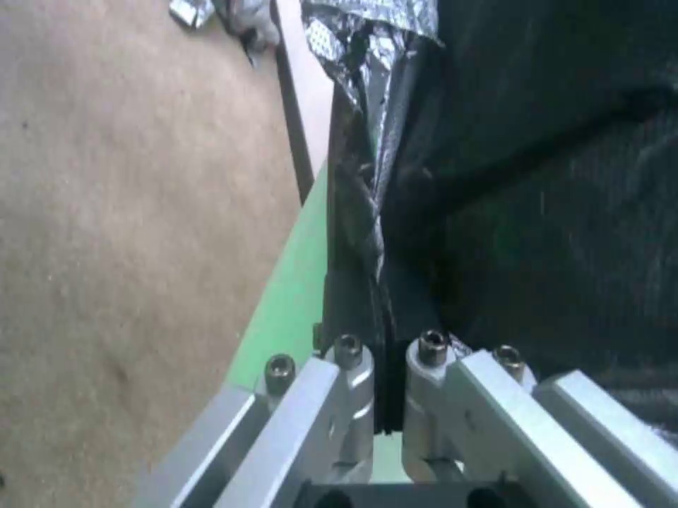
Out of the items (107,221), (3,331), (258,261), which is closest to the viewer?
(3,331)

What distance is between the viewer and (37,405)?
324mm

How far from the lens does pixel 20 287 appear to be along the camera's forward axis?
0.349 meters

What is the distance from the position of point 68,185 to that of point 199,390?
0.256 meters

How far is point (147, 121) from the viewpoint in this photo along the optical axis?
0.586m

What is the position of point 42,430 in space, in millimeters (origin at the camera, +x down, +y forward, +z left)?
(124, 320, 280)

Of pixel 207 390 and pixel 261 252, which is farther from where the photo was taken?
pixel 261 252

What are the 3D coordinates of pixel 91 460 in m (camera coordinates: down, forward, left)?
(0.154, 0.339, 0.249)

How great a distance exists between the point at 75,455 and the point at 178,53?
63.2 centimetres

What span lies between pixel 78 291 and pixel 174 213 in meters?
0.180

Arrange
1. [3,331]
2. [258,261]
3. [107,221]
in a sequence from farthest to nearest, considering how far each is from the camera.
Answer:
1. [258,261]
2. [107,221]
3. [3,331]

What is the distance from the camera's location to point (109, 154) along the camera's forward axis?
1.626ft

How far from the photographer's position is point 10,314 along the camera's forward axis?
335mm

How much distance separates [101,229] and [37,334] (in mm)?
127

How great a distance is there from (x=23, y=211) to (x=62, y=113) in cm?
14.0

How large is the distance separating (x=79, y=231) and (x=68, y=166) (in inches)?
2.97

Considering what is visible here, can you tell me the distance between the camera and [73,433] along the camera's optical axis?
337 mm

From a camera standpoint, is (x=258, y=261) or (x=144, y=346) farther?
(x=258, y=261)

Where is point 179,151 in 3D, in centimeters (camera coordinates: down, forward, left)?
(-14.0, 61.7, 29.2)

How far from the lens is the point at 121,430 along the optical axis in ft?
1.211

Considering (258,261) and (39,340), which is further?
(258,261)

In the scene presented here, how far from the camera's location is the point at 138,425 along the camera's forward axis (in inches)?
15.14

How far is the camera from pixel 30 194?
390mm
